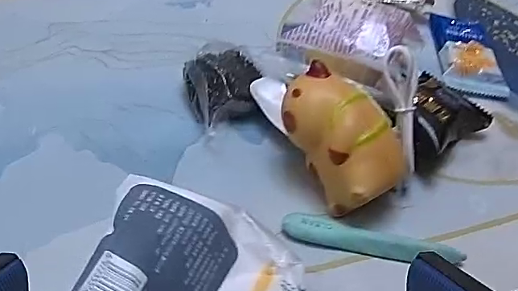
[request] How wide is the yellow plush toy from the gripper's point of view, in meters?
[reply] 0.046 m
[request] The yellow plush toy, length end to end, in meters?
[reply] 0.073 m
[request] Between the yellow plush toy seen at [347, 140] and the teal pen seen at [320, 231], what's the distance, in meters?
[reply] 0.047 m
